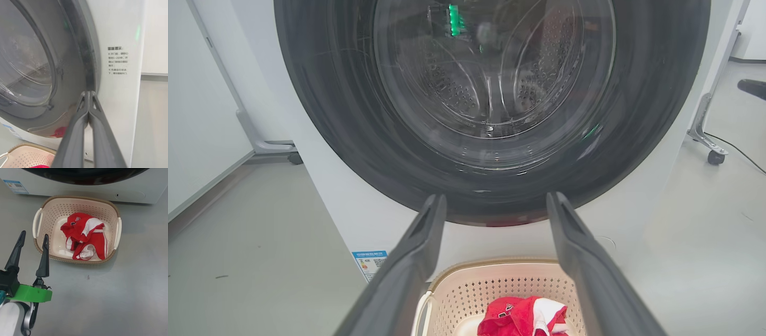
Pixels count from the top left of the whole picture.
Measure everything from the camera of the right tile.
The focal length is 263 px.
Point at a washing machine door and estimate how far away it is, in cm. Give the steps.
Position in the image: (329, 129)
Endpoints: (298, 97), (685, 97)
Size in the image = 685 - 298 = 387 px
True size ~ 44.8 cm
Distance from the camera = focal length * true size / size in the image = 263 * 44.8 / 387 = 30.4 cm
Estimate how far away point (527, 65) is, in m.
0.36
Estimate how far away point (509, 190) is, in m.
0.38
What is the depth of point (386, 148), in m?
0.35
